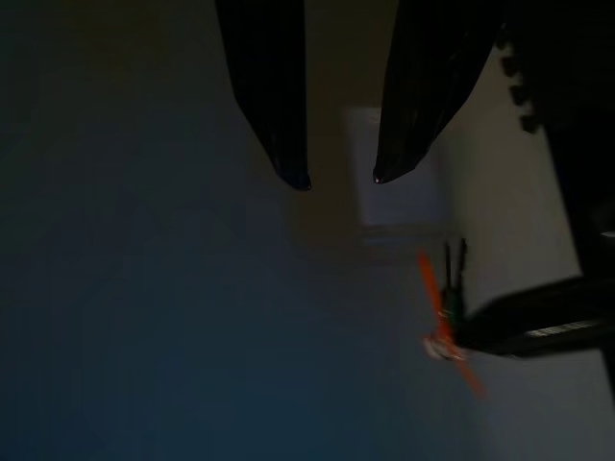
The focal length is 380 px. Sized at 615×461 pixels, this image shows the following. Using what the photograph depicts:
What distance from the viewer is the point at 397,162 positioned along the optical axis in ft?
0.30

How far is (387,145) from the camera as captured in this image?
94mm

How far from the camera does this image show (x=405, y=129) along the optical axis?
8.2cm

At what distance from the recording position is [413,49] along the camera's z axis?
0.231 ft

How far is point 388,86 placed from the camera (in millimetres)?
88

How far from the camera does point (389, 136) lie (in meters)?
0.09
